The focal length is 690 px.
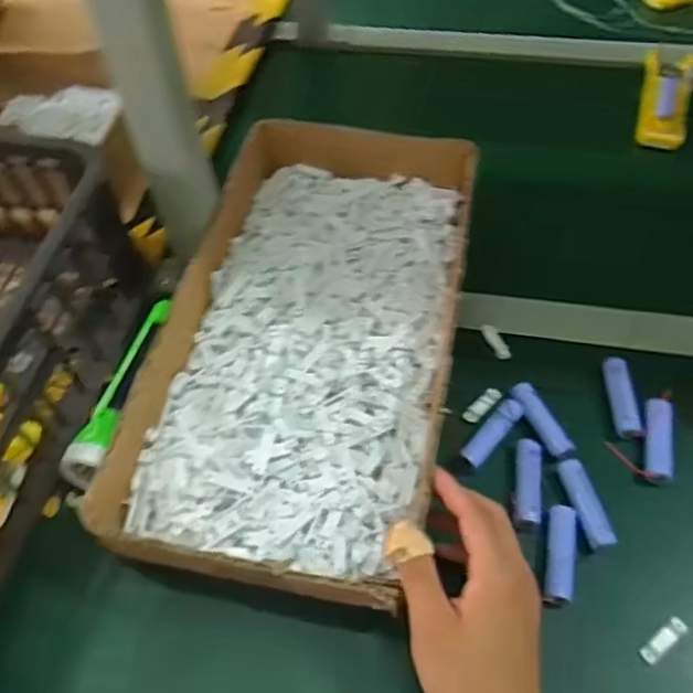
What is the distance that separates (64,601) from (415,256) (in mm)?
393

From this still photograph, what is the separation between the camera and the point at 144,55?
0.470 metres

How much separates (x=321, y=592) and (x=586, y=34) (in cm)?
80.8

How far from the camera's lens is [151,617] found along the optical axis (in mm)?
486

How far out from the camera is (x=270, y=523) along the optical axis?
485 millimetres

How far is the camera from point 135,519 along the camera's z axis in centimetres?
47.3

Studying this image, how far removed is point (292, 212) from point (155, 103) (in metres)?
0.189

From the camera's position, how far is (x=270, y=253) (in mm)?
626

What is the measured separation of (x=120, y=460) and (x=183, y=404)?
0.072 m

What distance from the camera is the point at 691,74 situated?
773 millimetres

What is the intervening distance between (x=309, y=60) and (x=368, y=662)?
0.788 meters

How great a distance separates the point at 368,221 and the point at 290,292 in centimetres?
11.6

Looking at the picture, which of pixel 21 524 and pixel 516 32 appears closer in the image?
pixel 21 524

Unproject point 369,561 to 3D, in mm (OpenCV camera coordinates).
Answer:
(15, 141, 454)

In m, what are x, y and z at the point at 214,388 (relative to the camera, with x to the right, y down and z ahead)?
(-0.104, 0.034, 0.547)

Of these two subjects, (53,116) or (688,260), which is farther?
(53,116)

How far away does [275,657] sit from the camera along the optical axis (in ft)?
1.537

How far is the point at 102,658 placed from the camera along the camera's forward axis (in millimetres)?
474

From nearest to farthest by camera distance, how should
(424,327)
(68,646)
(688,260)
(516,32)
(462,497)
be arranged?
(462,497), (68,646), (424,327), (688,260), (516,32)

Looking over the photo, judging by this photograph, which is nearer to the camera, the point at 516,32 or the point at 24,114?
the point at 24,114

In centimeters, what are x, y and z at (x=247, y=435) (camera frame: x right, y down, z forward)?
(-7.4, 6.7, 52.0)

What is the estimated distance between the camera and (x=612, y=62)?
842 mm

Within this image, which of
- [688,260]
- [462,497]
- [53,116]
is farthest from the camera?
[53,116]
